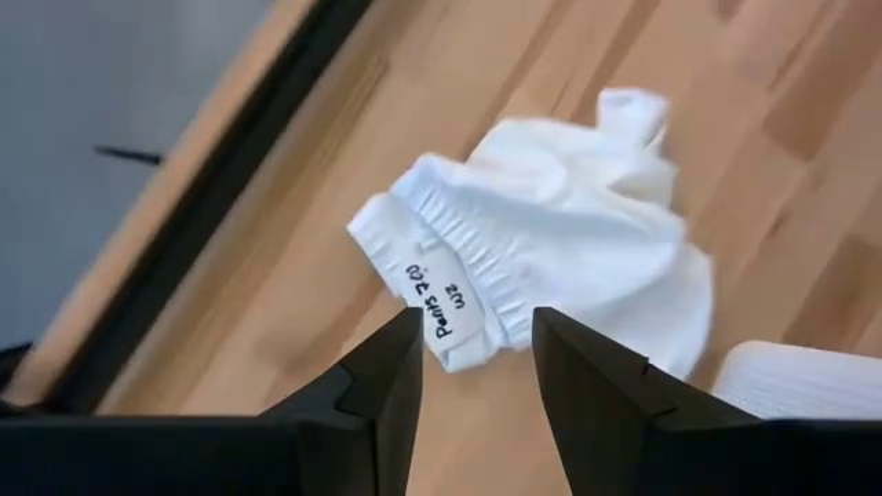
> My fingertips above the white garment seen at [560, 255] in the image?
no
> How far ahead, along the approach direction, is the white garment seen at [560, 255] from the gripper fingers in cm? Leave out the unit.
12.0
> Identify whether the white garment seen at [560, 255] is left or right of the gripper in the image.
right
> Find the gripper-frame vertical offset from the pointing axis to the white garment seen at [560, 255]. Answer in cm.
down by 2.5
